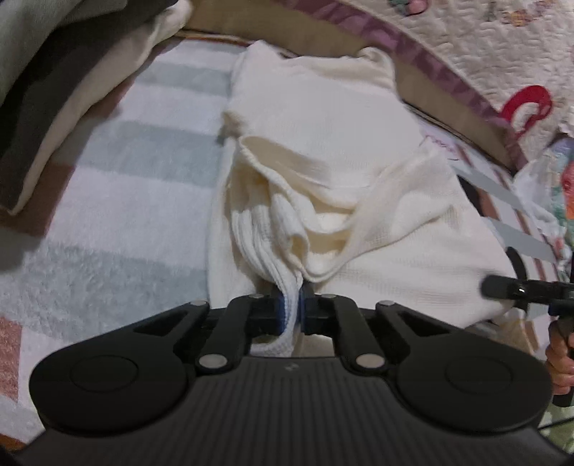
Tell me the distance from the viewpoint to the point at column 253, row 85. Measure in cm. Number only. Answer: 24.1
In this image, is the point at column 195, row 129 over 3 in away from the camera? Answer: yes
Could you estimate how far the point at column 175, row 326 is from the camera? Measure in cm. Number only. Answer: 7.5
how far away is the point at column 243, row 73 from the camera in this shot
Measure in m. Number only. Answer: 0.251
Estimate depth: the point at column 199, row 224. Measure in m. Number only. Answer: 0.178
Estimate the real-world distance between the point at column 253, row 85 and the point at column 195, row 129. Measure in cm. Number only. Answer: 7.6
